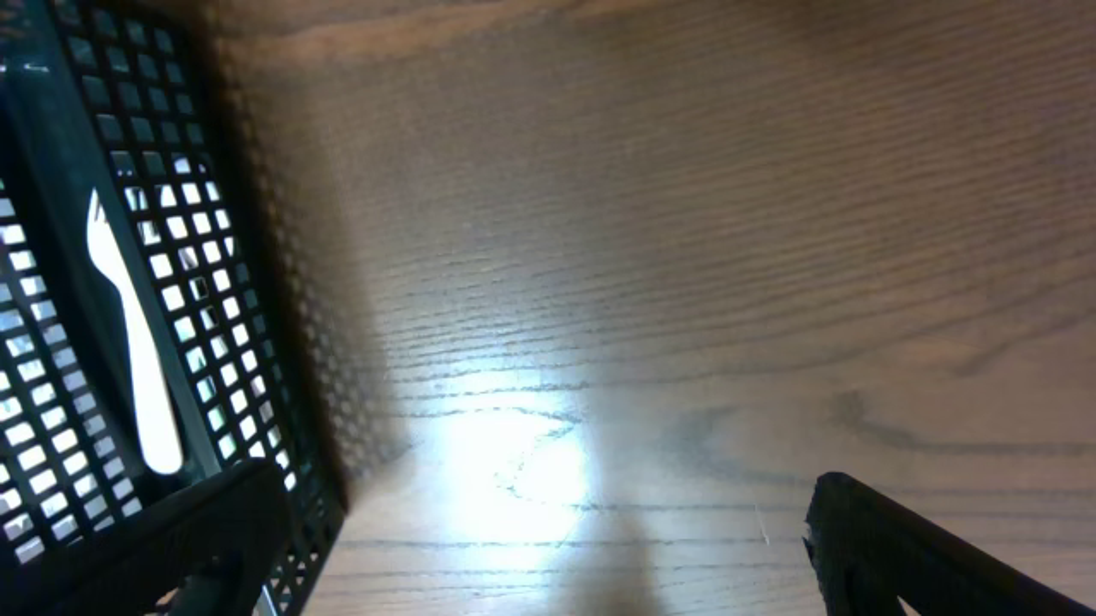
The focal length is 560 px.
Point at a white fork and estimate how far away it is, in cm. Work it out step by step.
Location: (158, 433)
Edge pixels: (94, 192), (168, 473)
Span in pixels = √((168 - 94)² + (473 - 192)²) = 291 px
Actual span ≈ 14.9 cm
Distance = focal length · actual span / span in pixels = 560 · 14.9 / 291 = 28.7 cm
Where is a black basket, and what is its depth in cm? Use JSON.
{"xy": [112, 127], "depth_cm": 18.7}
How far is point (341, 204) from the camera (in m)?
0.258
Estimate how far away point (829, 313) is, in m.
0.247
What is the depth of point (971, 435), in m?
0.255
